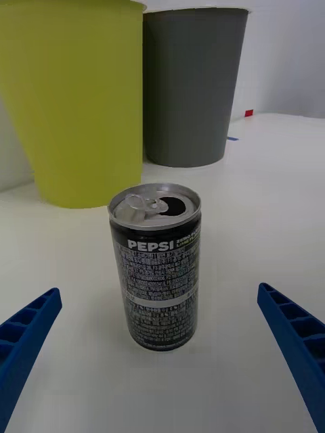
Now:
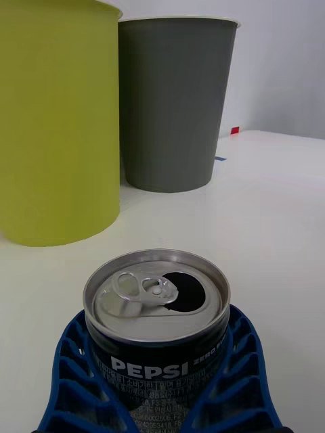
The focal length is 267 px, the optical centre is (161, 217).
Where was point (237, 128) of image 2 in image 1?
[251, 111]
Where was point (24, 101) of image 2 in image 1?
[68, 83]
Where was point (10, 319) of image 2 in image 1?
[59, 256]
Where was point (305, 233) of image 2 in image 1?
[303, 200]
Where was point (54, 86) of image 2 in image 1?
[92, 71]
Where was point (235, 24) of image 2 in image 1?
[247, 11]
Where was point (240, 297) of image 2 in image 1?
[240, 244]
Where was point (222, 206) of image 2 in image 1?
[231, 178]
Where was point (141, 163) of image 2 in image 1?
[160, 140]
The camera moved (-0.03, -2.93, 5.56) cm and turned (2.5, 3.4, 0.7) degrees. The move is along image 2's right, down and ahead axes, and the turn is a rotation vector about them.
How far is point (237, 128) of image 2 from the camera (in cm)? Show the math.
Same point in image 1: (251, 111)
Lens distortion: small
Without the rotation = (251, 111) rotated by (-2.5, -3.4, -0.7) degrees = (231, 125)
Shift in x = 231 - 237 = -6 px, too small to triangulate
Depth ≈ 79.2 cm
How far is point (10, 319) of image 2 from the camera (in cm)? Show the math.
Same point in image 1: (59, 256)
Lens distortion: small
Without the rotation = (59, 256) rotated by (-2.5, -3.4, -0.7) degrees = (40, 271)
Shift in y = 271 - 319 = -48 px
Pixels from centre = 271 - 217 = 54 px
Depth = (focal length × move down - pixels from centre × move ahead) / shift = (267 × (-2.93) - 54 × 5.56) / (-48) = (-782.31 - 300.24) / (-48) = -1082.55 / (-48) = 22.6 cm
